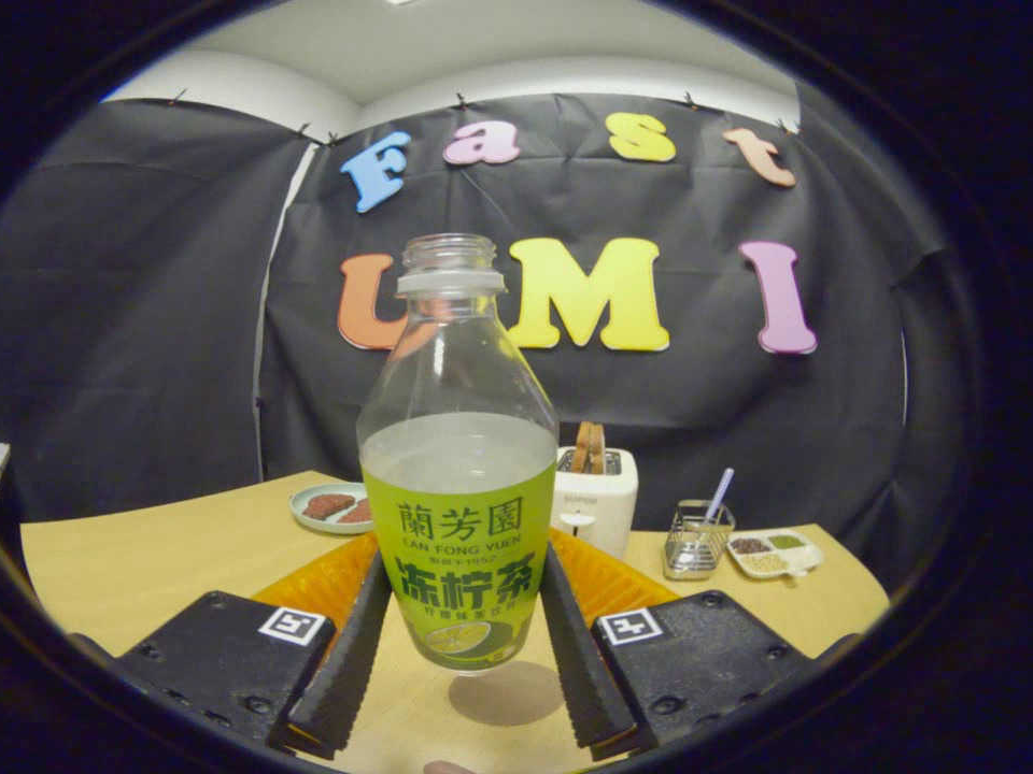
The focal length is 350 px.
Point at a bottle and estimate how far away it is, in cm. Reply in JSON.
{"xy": [456, 426], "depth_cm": 9.5}
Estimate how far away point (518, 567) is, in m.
0.10
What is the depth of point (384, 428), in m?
0.10
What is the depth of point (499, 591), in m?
0.10
